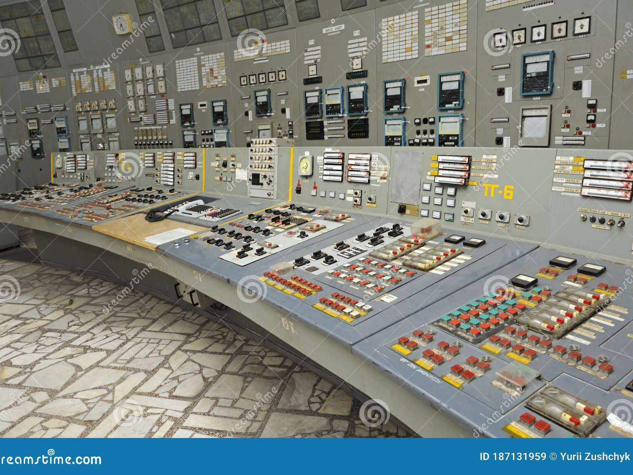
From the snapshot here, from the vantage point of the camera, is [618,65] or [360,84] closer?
[618,65]

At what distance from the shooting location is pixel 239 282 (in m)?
2.14

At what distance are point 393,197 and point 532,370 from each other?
1.66m

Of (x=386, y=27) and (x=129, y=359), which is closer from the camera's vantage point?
(x=129, y=359)

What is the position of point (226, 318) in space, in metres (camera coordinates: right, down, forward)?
(-0.76, 0.69, 3.71)

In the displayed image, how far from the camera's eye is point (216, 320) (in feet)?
12.5

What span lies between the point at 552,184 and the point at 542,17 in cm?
233

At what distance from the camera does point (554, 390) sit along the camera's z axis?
118 centimetres

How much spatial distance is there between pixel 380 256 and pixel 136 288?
3.33 m

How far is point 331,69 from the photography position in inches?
195

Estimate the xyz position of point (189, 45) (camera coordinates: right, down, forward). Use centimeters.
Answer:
(-174, -263, 604)

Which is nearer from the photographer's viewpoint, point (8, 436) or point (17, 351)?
point (8, 436)

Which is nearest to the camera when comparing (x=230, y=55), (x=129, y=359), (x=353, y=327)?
(x=353, y=327)

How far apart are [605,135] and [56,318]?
5046 mm

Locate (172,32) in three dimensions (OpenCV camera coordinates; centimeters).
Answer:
(-200, -284, 610)

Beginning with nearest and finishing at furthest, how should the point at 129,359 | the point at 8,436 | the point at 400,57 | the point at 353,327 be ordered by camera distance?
the point at 353,327
the point at 8,436
the point at 129,359
the point at 400,57

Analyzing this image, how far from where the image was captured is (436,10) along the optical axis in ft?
13.7

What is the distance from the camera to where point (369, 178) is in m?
2.92

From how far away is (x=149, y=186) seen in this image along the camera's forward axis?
470cm

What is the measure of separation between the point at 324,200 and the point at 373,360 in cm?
192

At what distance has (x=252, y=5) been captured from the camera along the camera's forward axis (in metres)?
5.31

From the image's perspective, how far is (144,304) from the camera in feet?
14.1

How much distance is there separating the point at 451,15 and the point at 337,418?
3662mm
